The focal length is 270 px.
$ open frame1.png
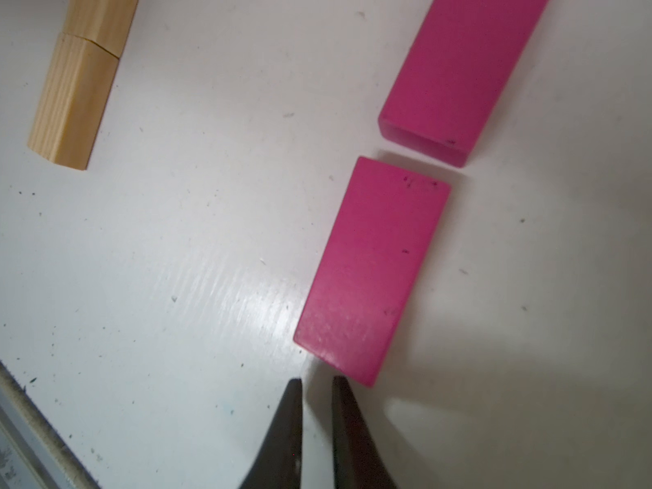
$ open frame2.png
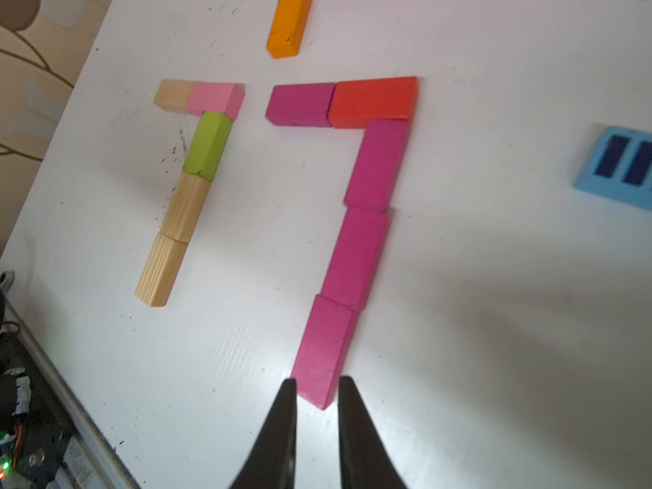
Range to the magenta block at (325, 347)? 7.0 inches
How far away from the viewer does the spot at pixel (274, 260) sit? 8.6 inches
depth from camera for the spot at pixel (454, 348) 6.4 inches
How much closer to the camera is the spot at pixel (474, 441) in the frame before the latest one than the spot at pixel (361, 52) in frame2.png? 5.5 inches
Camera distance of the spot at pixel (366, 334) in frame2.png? 7.2 inches
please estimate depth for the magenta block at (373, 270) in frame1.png 3.4 inches
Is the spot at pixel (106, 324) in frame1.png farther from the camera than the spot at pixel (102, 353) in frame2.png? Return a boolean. False
